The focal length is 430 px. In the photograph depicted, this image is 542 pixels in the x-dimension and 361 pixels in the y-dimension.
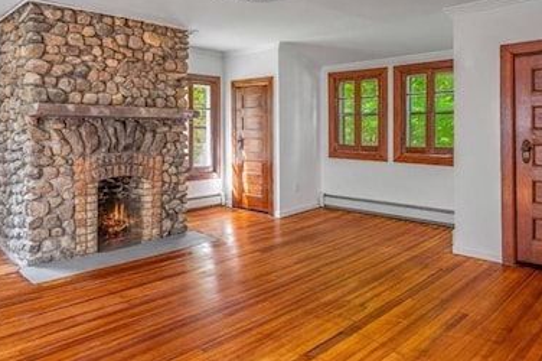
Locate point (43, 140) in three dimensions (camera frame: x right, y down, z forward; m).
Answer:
(-2.08, -0.36, 3.66)

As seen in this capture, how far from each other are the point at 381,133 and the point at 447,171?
3.51ft

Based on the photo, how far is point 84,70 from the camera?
386 cm

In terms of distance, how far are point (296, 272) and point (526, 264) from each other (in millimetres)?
2123

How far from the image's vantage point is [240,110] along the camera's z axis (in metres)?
6.70

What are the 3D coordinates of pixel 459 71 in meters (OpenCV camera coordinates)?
(1.83, -1.10, 4.58)

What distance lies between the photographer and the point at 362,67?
703 cm

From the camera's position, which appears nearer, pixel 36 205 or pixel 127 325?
pixel 127 325

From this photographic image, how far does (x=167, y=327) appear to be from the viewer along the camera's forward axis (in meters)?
2.84

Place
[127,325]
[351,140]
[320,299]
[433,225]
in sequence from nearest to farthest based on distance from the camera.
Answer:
1. [127,325]
2. [320,299]
3. [433,225]
4. [351,140]

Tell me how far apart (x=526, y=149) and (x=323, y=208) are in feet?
11.0

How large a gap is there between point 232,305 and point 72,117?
2243 millimetres

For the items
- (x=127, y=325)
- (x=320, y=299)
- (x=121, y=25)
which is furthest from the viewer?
(x=121, y=25)

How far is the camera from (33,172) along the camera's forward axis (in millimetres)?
3616

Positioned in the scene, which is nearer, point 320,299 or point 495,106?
point 320,299

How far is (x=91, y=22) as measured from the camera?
12.7 feet

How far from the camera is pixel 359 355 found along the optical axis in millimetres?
2667

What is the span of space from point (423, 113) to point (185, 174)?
367 centimetres

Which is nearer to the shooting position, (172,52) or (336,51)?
(172,52)

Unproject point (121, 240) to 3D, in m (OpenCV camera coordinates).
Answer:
(-1.64, 0.65, 4.60)

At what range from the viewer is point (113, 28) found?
4073 mm

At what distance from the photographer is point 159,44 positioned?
4.55m

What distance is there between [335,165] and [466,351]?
473cm
